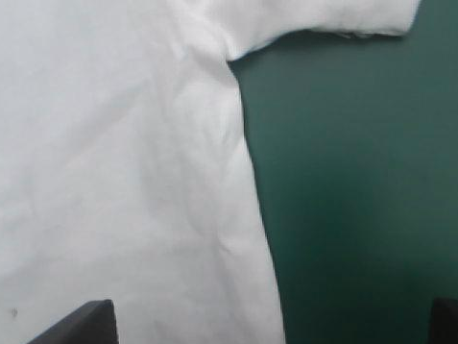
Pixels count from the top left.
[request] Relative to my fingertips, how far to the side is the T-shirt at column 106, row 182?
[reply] Left 2.1 inches
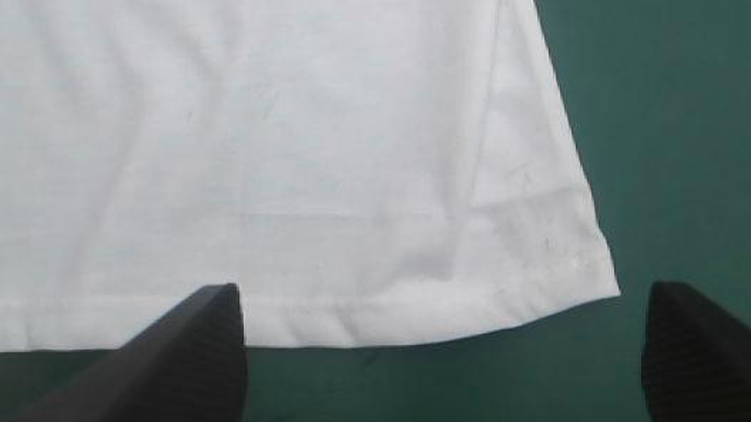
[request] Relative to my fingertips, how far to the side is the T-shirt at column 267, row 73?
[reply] Left 3.0 inches
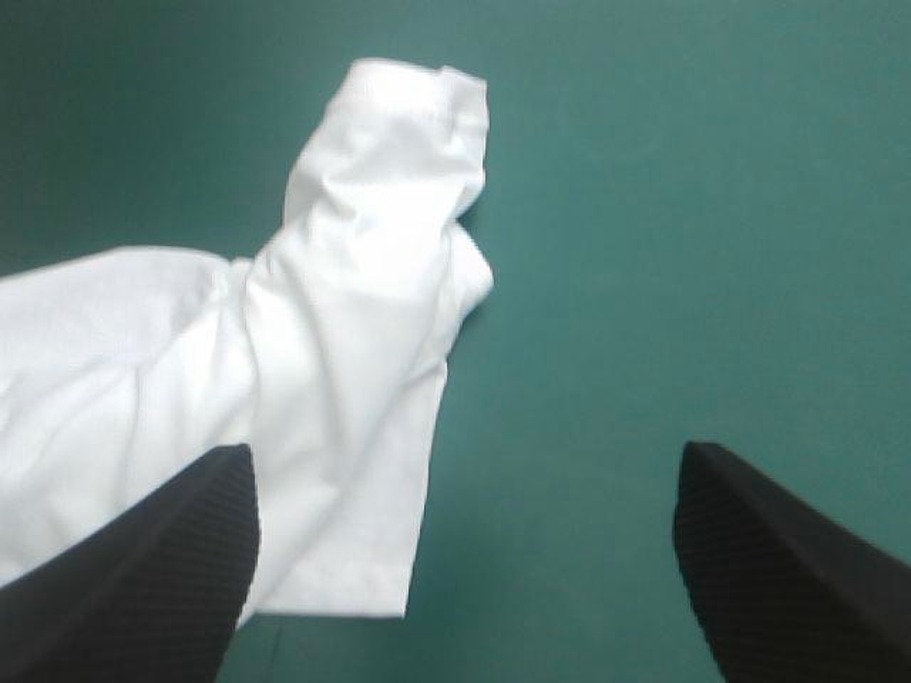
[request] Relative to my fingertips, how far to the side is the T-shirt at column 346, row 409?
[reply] Left 1.9 inches
